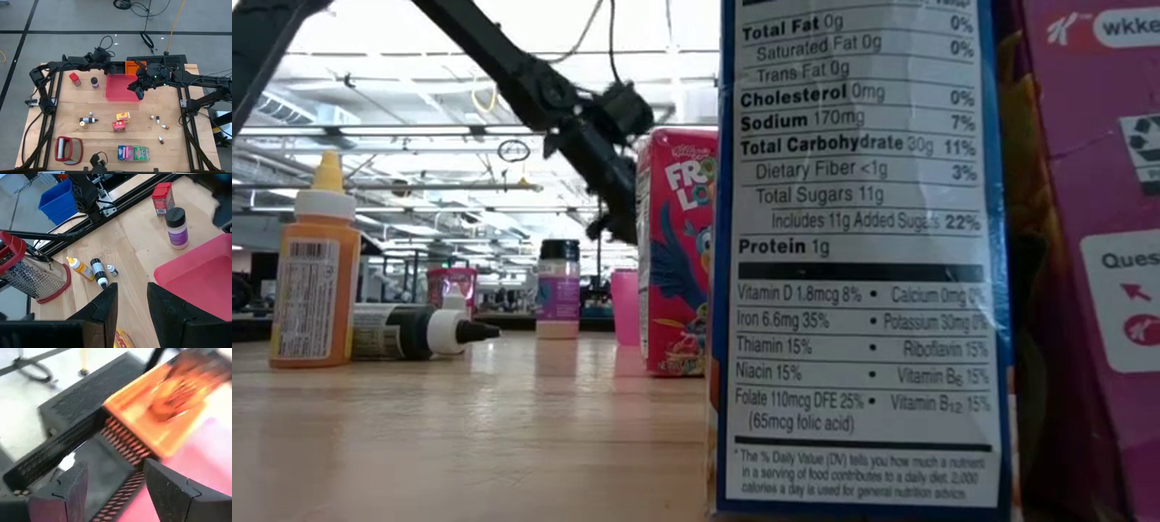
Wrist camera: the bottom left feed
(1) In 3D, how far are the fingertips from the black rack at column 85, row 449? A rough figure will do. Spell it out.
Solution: Thirteen centimetres
